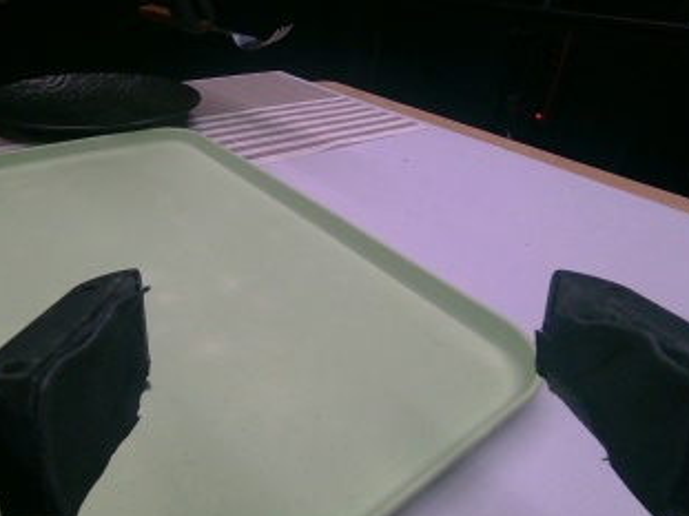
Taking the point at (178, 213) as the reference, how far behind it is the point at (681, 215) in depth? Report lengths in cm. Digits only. 8.7
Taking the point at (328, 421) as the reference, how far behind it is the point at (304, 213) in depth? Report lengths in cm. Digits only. 13.9
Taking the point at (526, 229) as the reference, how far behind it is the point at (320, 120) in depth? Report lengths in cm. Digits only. 18.5
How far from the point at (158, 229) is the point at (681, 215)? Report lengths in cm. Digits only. 40.1
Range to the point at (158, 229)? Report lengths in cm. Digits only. 29.9
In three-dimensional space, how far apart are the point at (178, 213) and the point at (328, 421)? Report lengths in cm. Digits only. 19.2
